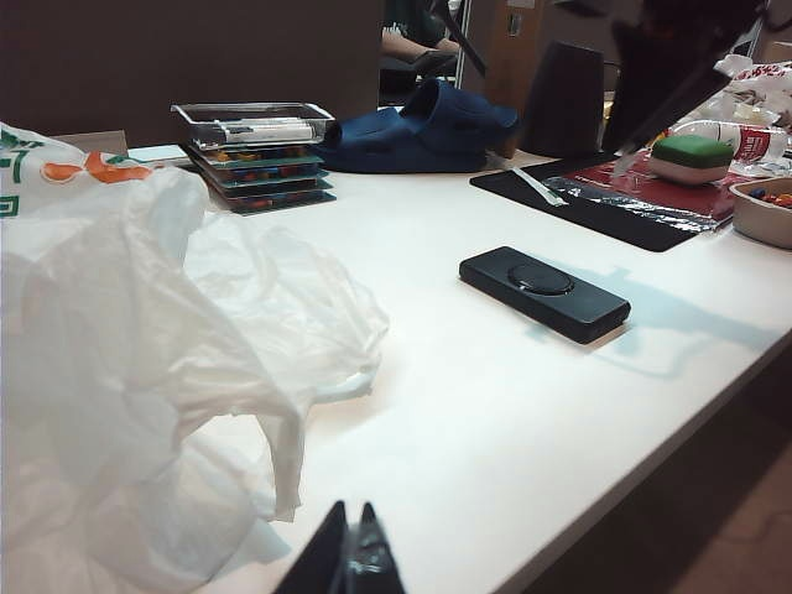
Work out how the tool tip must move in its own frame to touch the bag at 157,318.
left 3.2 inches, then down 1.0 inches, then forward 4.3 inches

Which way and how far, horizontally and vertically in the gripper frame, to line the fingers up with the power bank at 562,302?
right 5.3 inches, then down 5.8 inches

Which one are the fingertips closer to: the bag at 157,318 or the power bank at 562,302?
the bag

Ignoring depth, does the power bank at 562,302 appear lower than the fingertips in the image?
no

